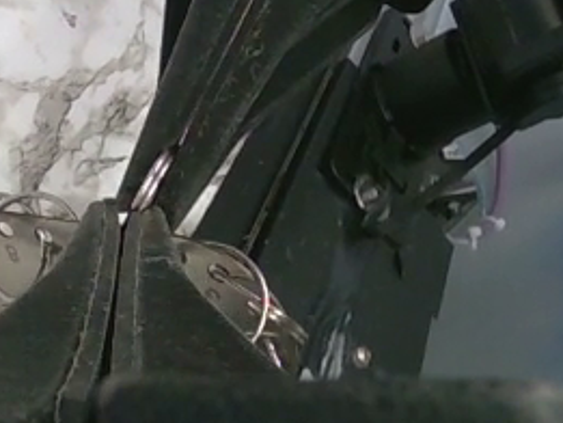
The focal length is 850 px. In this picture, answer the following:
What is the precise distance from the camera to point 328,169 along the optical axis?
487 millimetres

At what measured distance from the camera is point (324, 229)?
471 millimetres

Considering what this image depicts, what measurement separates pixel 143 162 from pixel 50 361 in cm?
7.1

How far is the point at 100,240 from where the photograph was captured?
123 mm

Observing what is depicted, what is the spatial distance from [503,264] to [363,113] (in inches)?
6.30

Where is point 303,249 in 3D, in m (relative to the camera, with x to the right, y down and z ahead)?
(0.010, 0.019, 0.451)

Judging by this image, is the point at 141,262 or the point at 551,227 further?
the point at 551,227

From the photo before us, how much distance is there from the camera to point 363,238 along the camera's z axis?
0.493 metres

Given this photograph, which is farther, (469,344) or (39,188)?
(469,344)

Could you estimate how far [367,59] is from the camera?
566 millimetres

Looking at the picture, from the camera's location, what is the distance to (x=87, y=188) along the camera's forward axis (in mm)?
351

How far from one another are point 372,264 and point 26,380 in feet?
1.382

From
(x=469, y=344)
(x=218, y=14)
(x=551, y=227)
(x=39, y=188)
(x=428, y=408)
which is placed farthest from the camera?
(x=551, y=227)

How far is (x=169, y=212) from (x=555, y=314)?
1.774 ft

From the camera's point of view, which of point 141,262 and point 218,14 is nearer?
point 141,262

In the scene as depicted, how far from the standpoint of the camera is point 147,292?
0.335 ft

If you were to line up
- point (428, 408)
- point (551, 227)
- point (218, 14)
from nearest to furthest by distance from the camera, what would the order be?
point (428, 408)
point (218, 14)
point (551, 227)

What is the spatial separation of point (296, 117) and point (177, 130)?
13.85 inches

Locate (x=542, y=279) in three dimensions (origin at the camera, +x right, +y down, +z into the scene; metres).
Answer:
(0.185, 0.047, 0.646)

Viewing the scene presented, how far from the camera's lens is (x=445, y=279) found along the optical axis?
0.541 meters

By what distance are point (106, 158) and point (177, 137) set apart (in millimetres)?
227

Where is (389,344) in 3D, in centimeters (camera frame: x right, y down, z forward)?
(5.6, 6.9, 47.3)

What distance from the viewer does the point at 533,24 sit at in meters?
0.462
